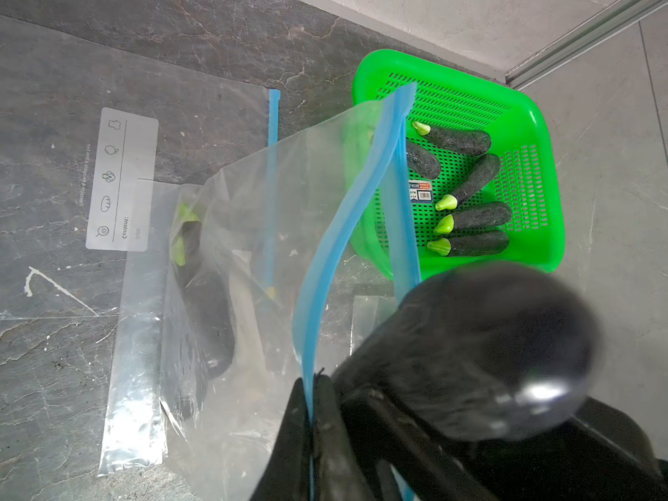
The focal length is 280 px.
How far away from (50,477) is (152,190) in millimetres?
258

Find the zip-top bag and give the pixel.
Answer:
(259, 225)

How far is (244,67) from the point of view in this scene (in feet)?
1.148

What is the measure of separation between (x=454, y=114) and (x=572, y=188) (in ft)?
1.086

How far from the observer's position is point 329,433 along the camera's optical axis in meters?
0.070

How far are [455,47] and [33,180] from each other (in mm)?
700

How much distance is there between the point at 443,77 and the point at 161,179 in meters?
0.378

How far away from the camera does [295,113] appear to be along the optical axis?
37.8 cm

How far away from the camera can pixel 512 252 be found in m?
0.499

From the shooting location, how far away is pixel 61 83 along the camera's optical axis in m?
0.257

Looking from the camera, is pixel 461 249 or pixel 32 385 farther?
pixel 461 249

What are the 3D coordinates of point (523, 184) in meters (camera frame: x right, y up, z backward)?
(0.325, 0.108, -0.508)

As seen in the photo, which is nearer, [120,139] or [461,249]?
[120,139]

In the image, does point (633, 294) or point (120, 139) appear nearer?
point (120, 139)

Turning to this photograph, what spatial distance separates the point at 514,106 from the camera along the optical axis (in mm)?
467

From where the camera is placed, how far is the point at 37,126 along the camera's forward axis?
24.6cm

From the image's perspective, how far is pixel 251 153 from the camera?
0.342 metres

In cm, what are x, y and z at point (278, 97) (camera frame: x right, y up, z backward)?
(-7.7, 19.5, -36.7)
